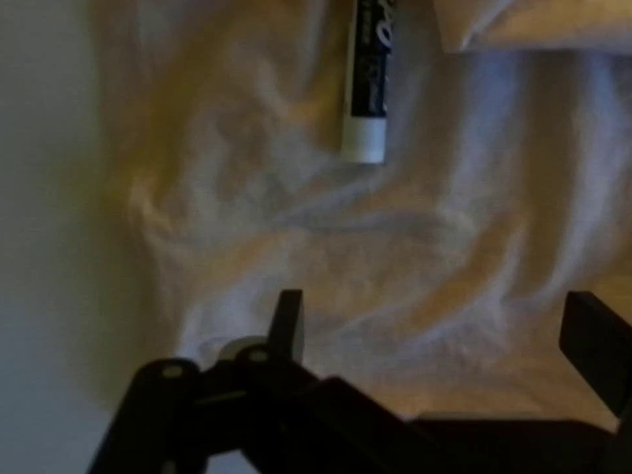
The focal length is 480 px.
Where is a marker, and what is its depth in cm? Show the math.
Location: (368, 79)
Opposite edges: (346, 80), (386, 82)
Size in pixels = sqrt((386 - 346)^2 + (82 - 80)^2) = 40 px
Physical size ≈ 1.6 cm
Depth = focal length * physical size / size in pixels = 480 * 1.6 / 40 = 19.2 cm
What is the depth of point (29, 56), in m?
0.217
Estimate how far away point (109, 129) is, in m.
0.224
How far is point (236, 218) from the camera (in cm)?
22.9
